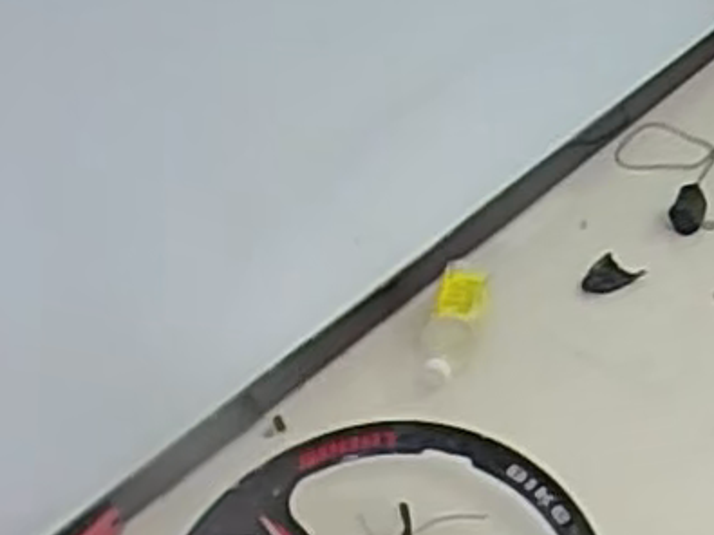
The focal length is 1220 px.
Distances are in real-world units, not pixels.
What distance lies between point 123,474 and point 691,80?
3.299 ft

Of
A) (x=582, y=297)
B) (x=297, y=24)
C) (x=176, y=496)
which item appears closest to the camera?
(x=297, y=24)

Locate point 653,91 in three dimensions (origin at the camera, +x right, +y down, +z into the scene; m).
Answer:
(0.430, -0.257, 1.757)

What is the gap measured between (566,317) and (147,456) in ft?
1.629

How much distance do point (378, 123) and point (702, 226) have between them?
46.7 cm

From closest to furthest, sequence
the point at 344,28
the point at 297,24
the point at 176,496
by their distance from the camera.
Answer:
the point at 297,24 → the point at 344,28 → the point at 176,496

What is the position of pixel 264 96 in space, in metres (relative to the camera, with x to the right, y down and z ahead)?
(-0.079, -0.149, 1.099)

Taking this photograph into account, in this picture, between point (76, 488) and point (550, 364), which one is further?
point (550, 364)

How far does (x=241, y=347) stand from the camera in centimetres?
129.2

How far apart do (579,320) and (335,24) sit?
19.67 inches

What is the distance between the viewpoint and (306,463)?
1154 mm

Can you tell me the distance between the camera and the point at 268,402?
1350 millimetres

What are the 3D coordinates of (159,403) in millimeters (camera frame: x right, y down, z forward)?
(-193, 135, 1234)

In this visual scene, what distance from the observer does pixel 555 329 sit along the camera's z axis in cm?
139.0

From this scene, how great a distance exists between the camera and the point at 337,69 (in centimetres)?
116.9

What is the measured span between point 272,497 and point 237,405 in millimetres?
185

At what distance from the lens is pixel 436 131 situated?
1.412m

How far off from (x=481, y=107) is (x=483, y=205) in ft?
0.399

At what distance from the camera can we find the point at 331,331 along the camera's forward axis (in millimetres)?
1378

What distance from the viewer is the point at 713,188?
1582mm

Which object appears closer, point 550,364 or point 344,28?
point 344,28

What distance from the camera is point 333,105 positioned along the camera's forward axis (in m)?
1.210

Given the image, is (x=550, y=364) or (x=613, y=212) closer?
(x=550, y=364)
